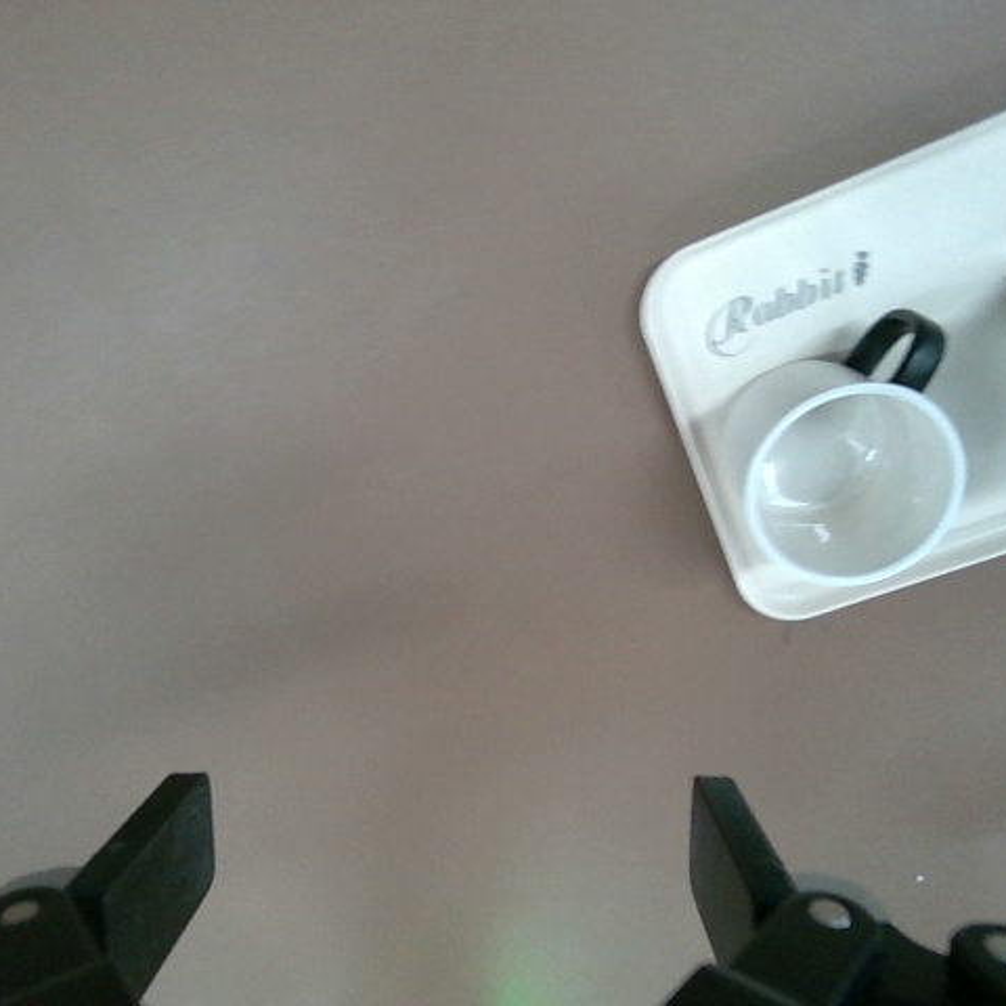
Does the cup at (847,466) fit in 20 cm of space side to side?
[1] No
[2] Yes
[2] Yes
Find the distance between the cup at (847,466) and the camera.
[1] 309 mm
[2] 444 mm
[2] 444 mm
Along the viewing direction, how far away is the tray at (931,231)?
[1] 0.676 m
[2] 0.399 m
[2] 0.399 m
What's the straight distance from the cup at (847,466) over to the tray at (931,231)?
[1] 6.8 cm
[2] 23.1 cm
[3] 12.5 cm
[3] 12.5 cm
